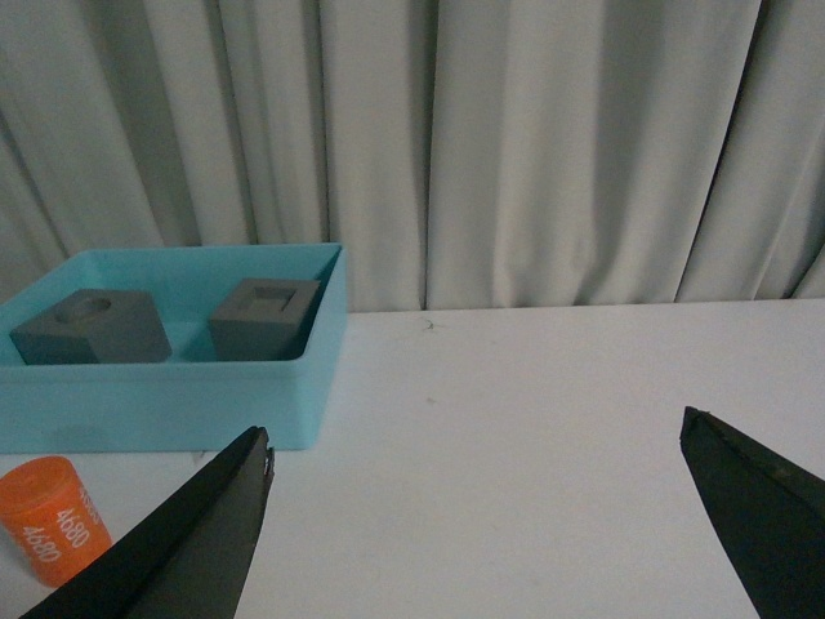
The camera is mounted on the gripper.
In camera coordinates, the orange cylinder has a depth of 320 millimetres.
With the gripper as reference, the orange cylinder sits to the left.
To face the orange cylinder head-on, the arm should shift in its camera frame down.
